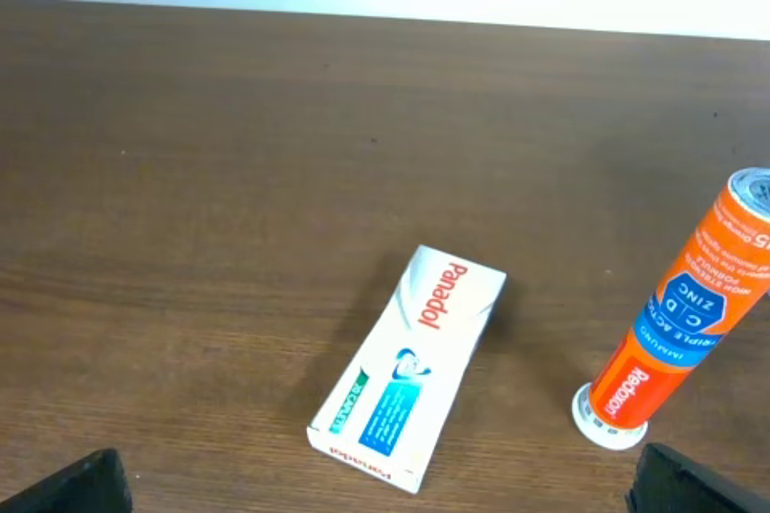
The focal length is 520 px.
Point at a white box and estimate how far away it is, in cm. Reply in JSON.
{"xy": [375, 426], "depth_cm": 21.4}
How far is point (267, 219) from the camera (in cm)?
34.1
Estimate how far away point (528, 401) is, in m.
0.26
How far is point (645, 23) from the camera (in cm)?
55.1
